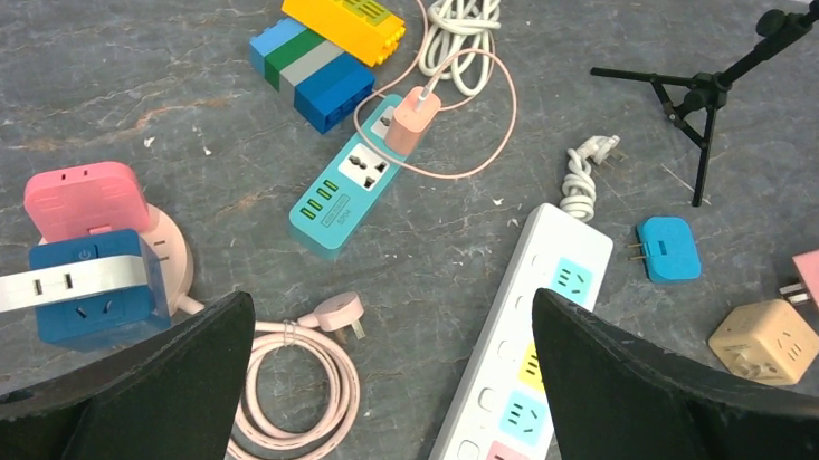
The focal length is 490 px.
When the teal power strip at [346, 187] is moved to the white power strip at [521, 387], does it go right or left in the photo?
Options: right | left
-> right
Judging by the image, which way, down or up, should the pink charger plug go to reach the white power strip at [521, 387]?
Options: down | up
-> down
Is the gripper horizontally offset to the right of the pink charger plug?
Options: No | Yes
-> No
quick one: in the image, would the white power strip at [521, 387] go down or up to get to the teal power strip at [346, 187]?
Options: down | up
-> up
